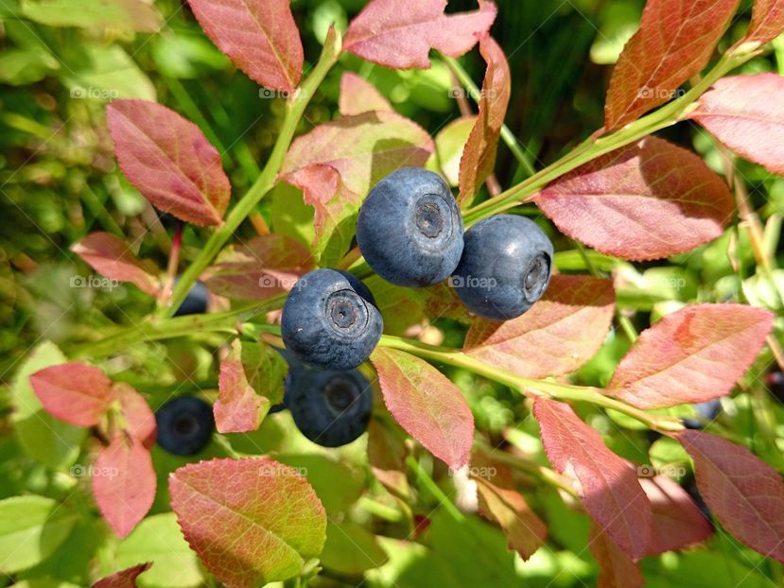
**Camera-to-green stem at x=261, y=181 range? Measure in cm. No need to be exact.**
8 centimeters

**I want to know how far the red leaf at x=639, y=202 is from the camera. Measure in cm. No need to be exact.**
8 centimeters

**Is the green leaf at x=38, y=420 more remote from the camera than the blueberry at x=410, y=228? True or false?**
True

**Along the viewing direction, how far away is the point at x=31, y=271? Measure in cm. No need to be exact.**
13 centimeters

**Distance between the blueberry at x=410, y=228 and the green stem at x=261, y=181 please
Measure in cm. No need to be exact.**
2 centimeters

**How far is the point at x=398, y=27 from me, looking through this camera? Measure in cm. No need to be exact.**
8 centimeters

